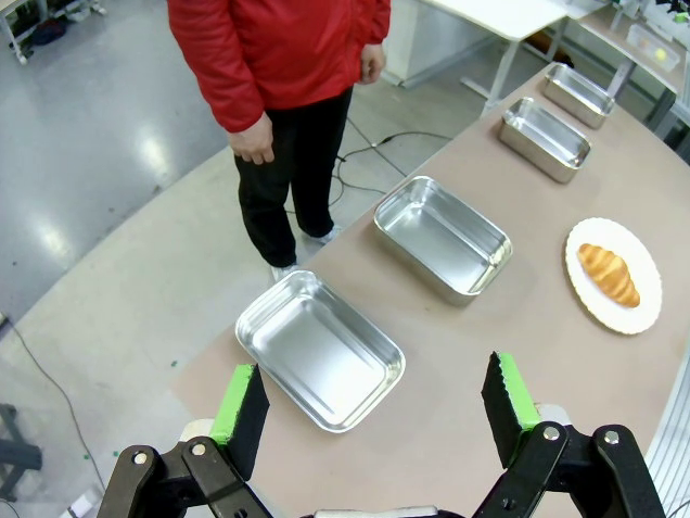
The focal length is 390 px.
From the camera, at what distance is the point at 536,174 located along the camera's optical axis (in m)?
0.678

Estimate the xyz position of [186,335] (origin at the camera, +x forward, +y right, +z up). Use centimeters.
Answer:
(139.9, -60.5, -28.7)

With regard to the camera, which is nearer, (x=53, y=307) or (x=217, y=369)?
(x=217, y=369)

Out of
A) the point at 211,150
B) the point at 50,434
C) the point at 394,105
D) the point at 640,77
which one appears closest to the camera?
the point at 50,434

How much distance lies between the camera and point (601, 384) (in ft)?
1.580

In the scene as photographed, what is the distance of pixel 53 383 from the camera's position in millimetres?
1240

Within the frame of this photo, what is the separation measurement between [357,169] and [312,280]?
4.637 ft

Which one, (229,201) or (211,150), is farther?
(211,150)

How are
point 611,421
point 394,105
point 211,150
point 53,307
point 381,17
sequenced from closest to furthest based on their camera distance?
point 611,421 → point 381,17 → point 53,307 → point 211,150 → point 394,105

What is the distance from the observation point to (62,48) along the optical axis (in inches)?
97.64

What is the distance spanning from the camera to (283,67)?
2.176ft

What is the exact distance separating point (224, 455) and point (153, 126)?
2268 millimetres

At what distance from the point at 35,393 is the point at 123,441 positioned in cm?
49.6

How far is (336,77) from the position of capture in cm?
74.7

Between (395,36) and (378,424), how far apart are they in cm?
203.7

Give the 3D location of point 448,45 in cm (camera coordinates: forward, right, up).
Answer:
(211.3, 63.3, 131.0)

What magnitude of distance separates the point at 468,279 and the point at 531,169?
293mm

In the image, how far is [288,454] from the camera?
42.8 cm

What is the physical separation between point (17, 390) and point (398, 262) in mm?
1706

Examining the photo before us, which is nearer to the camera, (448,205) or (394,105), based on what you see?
(448,205)

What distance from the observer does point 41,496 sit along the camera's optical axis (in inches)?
38.84

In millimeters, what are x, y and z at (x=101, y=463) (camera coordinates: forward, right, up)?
(1110, -895, -743)

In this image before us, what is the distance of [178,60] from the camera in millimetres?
2262
